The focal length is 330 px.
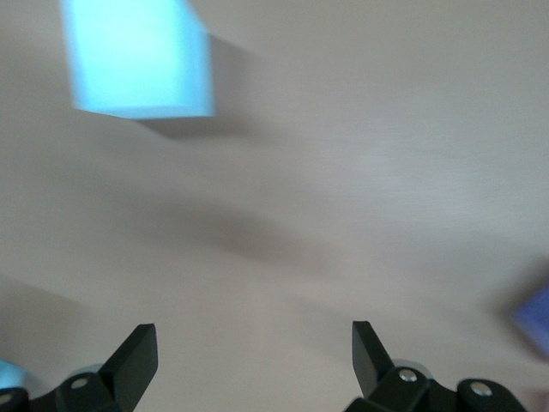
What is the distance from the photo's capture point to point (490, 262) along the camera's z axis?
246mm

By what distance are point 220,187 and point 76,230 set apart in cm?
12.1

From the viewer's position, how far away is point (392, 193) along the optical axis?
24.2 centimetres

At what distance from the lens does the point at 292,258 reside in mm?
255

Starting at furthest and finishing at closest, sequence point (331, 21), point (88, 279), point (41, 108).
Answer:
point (88, 279) → point (41, 108) → point (331, 21)

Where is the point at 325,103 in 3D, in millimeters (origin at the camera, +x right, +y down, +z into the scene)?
(35, -74, 235)

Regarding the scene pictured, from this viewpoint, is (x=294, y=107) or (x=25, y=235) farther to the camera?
(x=25, y=235)

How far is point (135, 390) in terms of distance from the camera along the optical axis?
126mm

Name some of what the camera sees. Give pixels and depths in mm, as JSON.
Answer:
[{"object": "loose light blue block", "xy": [137, 57], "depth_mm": 182}]

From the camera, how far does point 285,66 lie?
23.2 cm

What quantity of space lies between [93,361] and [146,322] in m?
0.062

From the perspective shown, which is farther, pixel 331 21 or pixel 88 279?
pixel 88 279

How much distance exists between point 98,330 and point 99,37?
224 mm

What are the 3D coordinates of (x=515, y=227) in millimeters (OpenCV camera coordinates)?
(175, 14, 241)

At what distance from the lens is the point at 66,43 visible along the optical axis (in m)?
0.239

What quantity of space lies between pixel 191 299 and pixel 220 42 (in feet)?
0.639

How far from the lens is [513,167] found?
23.4 centimetres

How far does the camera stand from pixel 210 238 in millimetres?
257
